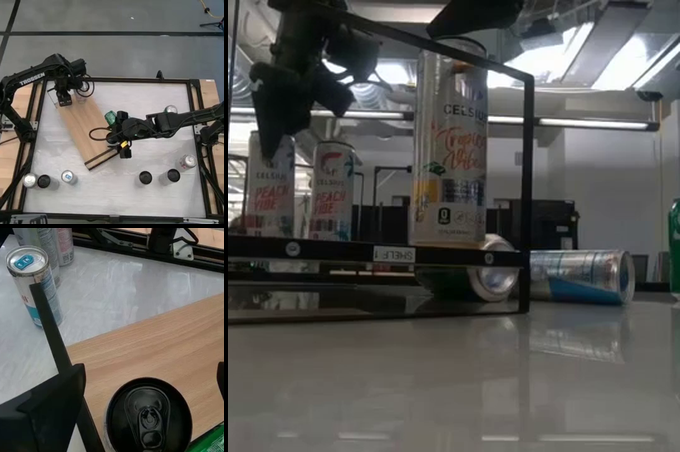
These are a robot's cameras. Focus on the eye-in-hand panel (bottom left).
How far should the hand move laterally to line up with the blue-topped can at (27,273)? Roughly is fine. Left 6 inches
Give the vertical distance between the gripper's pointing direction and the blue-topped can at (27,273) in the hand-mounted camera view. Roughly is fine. Up 2 inches
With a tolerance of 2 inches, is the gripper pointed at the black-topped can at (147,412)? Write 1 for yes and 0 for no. 1
